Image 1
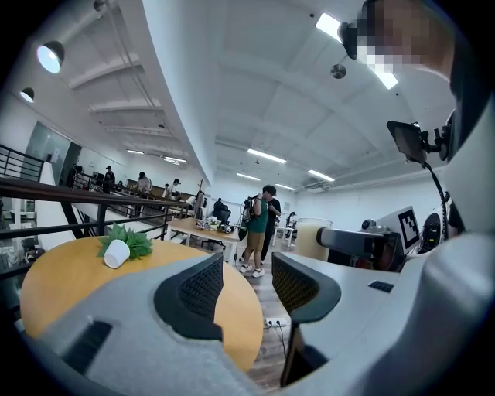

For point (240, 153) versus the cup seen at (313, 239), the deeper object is point (240, 153).
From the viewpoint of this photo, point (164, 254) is 0.6 metres away.
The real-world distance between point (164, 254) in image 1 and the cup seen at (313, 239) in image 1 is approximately 0.8 metres.
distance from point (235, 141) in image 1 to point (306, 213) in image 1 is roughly 5.0 metres
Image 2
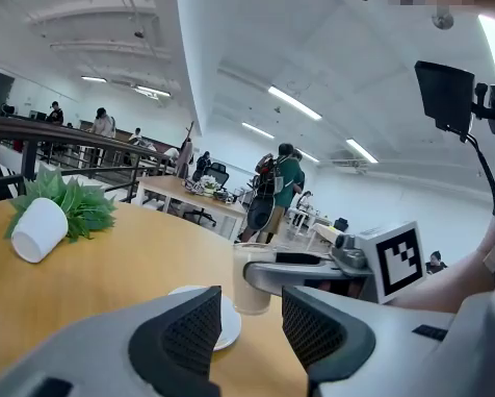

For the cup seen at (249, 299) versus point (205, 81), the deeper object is point (205, 81).
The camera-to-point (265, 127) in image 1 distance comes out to 3.2 metres.
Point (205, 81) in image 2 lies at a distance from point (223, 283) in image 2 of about 3.6 metres.
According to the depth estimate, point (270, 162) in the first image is 5.0 metres from the camera.
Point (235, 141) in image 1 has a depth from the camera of 4.1 metres.
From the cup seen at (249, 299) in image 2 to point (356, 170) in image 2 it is 6.1 metres.
